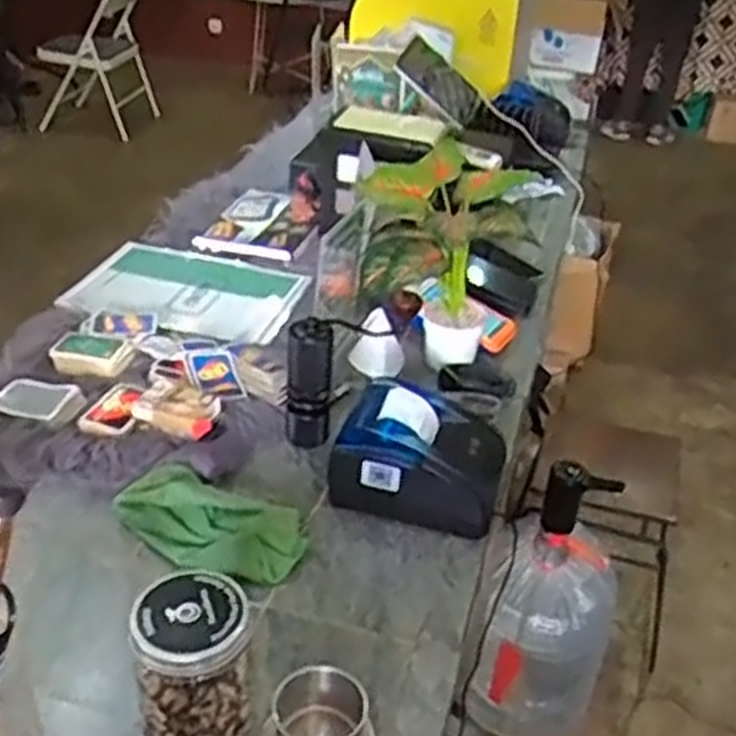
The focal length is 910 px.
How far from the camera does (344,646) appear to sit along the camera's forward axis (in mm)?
861

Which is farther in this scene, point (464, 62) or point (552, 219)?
point (464, 62)

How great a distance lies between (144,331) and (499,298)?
55.8cm

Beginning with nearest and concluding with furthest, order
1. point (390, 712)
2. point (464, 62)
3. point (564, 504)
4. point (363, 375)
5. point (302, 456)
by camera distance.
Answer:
point (390, 712) < point (302, 456) < point (363, 375) < point (564, 504) < point (464, 62)

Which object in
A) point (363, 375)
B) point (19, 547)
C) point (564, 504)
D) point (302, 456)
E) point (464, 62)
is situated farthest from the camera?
point (464, 62)

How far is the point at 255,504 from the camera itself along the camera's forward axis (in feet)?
3.18

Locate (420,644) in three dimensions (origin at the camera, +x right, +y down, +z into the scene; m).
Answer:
(0.050, 0.260, 0.860)

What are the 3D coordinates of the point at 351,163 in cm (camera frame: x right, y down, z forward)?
(-2.7, -33.1, 146.5)

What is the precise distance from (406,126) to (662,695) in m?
1.39

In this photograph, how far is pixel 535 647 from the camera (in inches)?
69.08

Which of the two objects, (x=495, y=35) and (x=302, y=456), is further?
(x=495, y=35)

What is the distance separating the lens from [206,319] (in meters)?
1.33

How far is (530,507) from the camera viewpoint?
6.848 ft

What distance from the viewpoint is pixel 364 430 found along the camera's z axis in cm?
98.2

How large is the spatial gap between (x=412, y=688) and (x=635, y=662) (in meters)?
1.45

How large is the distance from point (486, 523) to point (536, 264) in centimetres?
72.0

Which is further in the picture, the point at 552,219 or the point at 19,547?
the point at 552,219

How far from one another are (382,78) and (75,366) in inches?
41.57

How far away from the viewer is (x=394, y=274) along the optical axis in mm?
1157

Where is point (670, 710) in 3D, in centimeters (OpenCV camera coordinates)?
(66.8, 75.6, 201.7)

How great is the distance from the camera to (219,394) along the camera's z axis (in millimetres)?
1126

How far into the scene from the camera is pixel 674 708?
2021 mm

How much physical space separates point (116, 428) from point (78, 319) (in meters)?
0.26
